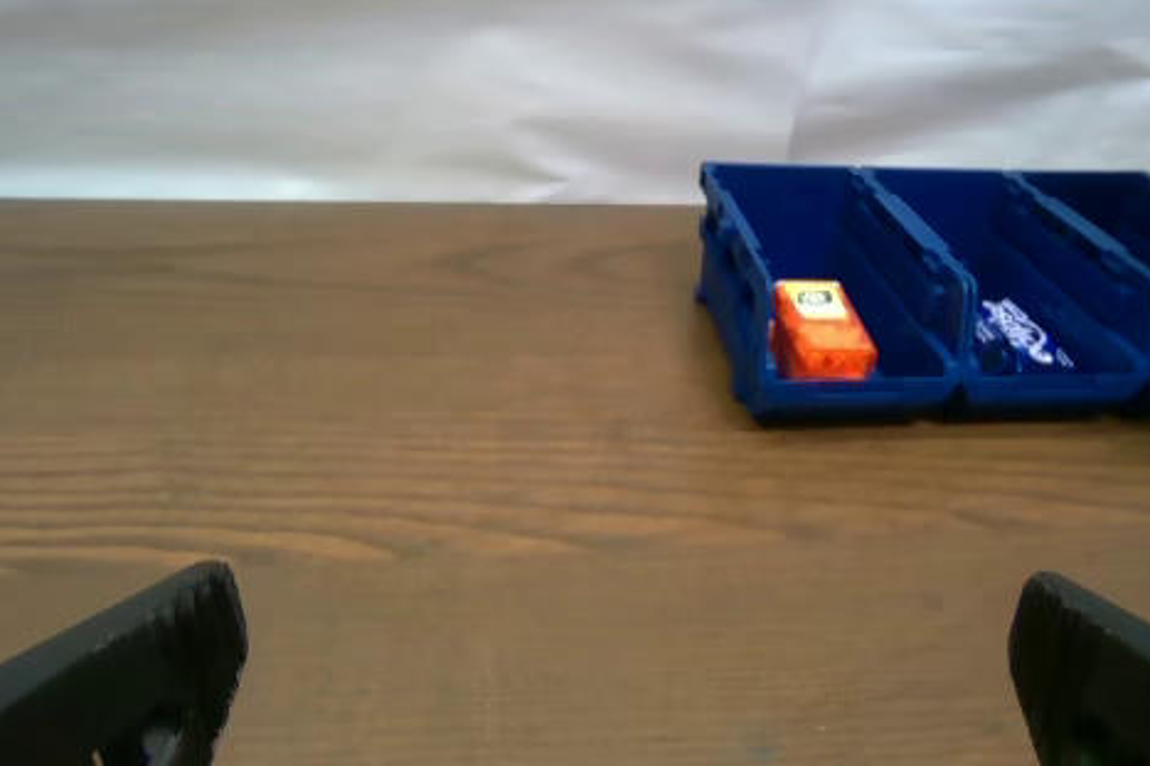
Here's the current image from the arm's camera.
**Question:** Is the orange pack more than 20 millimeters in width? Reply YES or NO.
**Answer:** YES

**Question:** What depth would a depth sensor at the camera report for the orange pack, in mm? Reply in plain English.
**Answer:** It's about 389 millimeters away.

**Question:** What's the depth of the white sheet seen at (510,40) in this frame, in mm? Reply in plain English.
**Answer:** I'd say 555 millimeters.

